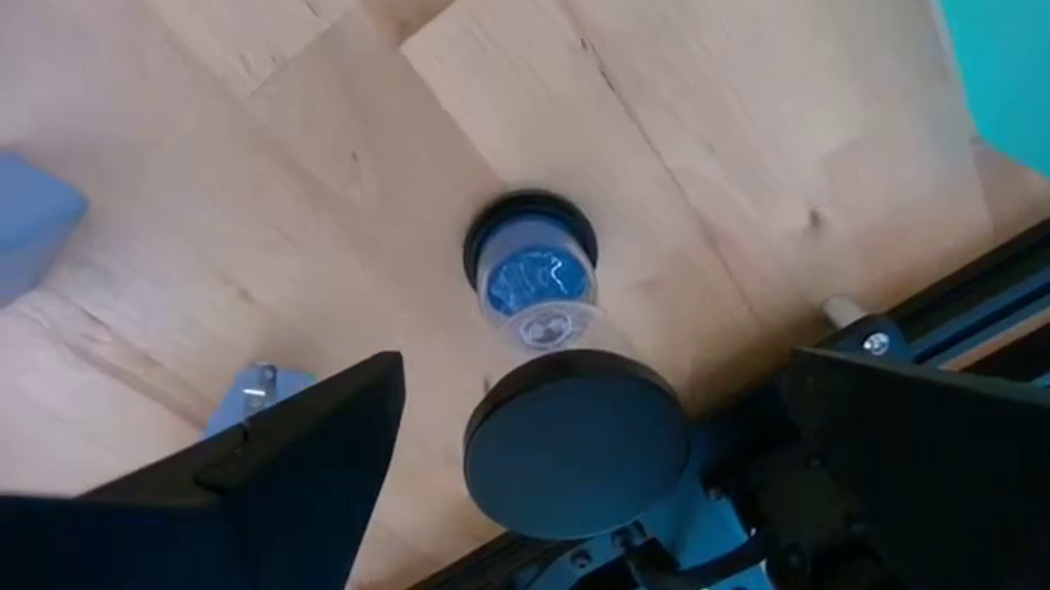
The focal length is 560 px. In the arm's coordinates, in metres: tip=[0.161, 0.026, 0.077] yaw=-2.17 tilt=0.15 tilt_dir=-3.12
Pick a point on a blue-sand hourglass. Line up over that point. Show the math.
Blue-sand hourglass: at (537, 292)
Where the gripper would land: (603, 376)
Offset right in the image ≈ -0.009 m
Offset up in the image ≈ -0.013 m (as if seen from straight overhead; perspective puts the point's pixel above the landing spot)
Image right, in the arm's axes = (cos(yaw), sin(yaw)) = (cos(-2.17), sin(-2.17)) = (-0.564, -0.826)
Image up, in the arm's axes = (-sin(yaw), cos(yaw)) = (0.826, -0.564)
Move = offset right · image right + offset up · image up = -0.009 · (-0.564, -0.826) + (-0.013) · (0.826, -0.564) = (-0.006, 0.015) m
New position = tip + move = (0.161, 0.026) + (-0.006, 0.015) = (0.155, 0.041) m
Distance to move = √((-0.006)² + 0.015²) = 0.016 m
Lined up before the move (within 0.02 m)? 0.016 < 0.02, so yes
